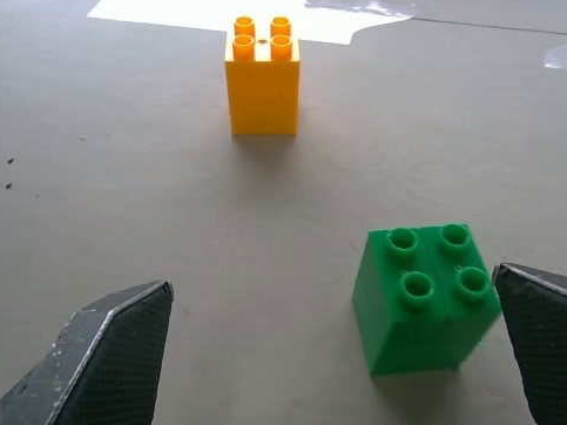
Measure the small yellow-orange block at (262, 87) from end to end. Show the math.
Real size ~ 4.0 cm
Opposite edges: (262, 33), (262, 133)
Size in pixels = 133 - 33 = 100 px
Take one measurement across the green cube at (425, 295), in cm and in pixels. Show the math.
Real size ~ 4.0 cm
Opposite edges: (419, 228), (432, 369)
Size in pixels = sqrt((432 - 419)**2 + (369 - 228)**2) = 142 px
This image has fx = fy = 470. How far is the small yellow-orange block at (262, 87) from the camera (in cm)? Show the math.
Distance from the camera = focal length * real size / size in pixels = 470 * 4.0 / 100 = 18.8 cm
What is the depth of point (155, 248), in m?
0.16
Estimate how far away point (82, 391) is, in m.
0.06
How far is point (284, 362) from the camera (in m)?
0.14
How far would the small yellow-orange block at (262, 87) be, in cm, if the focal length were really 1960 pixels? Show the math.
Distance from the camera = focal length * real size / size in pixels = 1960 * 4.0 / 100 = 78.4 cm
